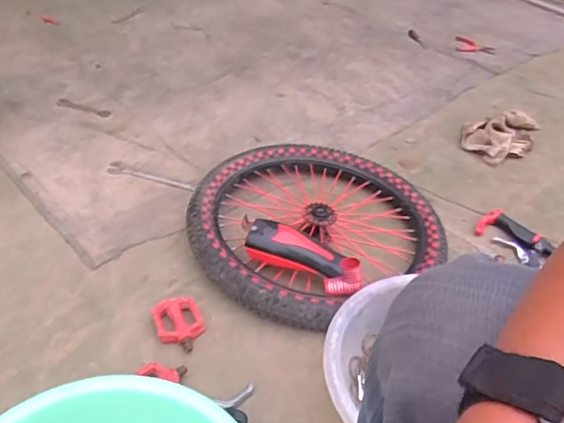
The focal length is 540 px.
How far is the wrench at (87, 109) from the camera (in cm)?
140.1
